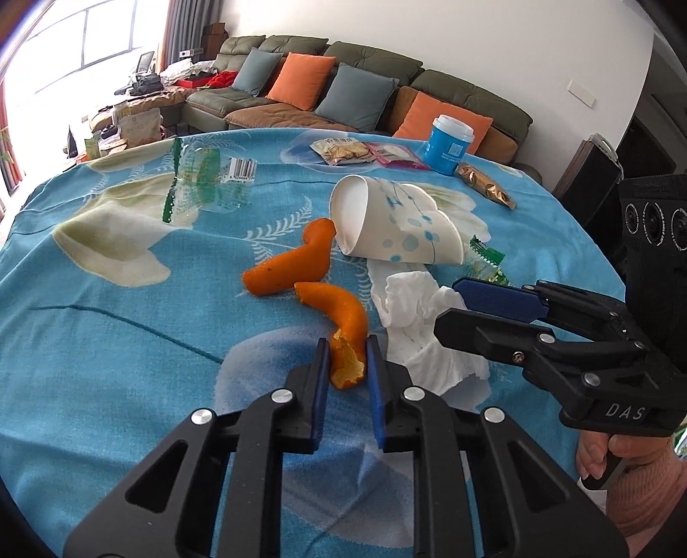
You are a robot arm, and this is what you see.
the point at column 535, row 195 observed depth: 40.3 cm
the point at column 349, row 84 observed depth: 115.6 cm
the point at column 442, row 290 observed depth: 13.2 cm
the point at column 548, row 150 observed depth: 100.9 cm
